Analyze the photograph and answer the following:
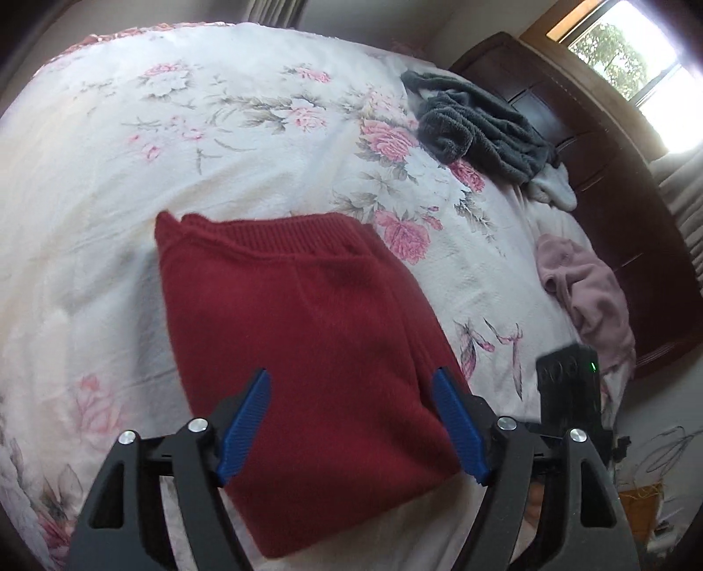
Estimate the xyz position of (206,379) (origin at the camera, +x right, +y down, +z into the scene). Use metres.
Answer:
(-0.099, 0.055, 0.160)

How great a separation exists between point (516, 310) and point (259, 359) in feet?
1.377

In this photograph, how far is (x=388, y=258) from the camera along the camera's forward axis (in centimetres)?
31.2

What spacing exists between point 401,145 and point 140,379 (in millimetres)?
562

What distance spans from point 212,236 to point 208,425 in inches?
7.07

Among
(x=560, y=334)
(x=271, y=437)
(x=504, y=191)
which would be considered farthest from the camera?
(x=504, y=191)

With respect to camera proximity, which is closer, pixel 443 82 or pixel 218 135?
pixel 218 135

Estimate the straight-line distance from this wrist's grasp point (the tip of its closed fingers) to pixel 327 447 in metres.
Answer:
0.081

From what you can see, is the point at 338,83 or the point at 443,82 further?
the point at 443,82

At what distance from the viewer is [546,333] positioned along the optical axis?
43.6 centimetres

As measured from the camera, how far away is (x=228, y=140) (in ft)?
1.079

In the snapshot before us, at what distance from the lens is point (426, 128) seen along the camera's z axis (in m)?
0.511

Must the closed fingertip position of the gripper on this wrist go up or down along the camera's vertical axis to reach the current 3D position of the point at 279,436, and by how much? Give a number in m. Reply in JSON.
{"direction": "down", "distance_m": 0.059}

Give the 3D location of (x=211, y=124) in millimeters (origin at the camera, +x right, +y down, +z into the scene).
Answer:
(-230, -286, 330)

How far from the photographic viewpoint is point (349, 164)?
0.394 m

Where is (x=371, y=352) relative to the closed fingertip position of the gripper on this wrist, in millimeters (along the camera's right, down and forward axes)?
(16, 9, 84)

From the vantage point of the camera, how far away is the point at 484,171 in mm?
582

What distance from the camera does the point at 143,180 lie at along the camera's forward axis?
244mm

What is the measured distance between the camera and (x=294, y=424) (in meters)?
0.170

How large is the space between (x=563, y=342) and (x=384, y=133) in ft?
1.944

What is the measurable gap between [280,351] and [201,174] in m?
0.264

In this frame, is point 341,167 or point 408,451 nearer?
point 408,451

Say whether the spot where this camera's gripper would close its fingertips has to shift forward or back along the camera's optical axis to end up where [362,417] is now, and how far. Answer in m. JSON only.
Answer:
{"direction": "forward", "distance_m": 0.058}

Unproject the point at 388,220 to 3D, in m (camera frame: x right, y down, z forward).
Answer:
(0.052, -0.110, 0.367)

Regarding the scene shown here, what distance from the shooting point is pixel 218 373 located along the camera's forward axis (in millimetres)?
164

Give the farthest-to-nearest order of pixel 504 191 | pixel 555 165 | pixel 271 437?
pixel 555 165
pixel 504 191
pixel 271 437

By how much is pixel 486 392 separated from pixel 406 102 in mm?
729
